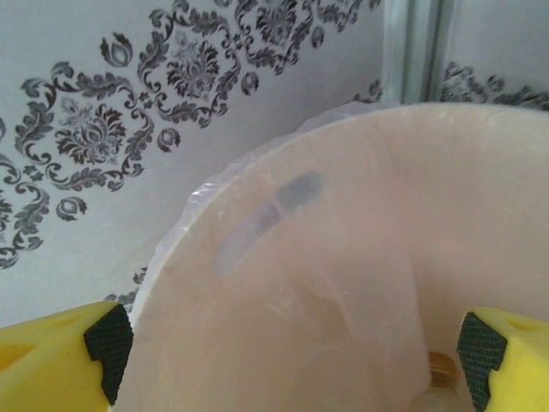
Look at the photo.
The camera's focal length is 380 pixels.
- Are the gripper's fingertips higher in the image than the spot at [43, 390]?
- Yes.
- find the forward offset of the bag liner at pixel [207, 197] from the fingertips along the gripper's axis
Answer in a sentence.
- Only counting the approach direction, the bag liner at pixel [207, 197] is forward of the fingertip plane by 0.093 meters.
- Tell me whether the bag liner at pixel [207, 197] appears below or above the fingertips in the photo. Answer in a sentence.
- In the photo, the bag liner at pixel [207, 197] is above the fingertips.
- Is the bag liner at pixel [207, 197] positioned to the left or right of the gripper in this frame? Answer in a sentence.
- Compared with the jaws, the bag liner at pixel [207, 197] is off to the left.
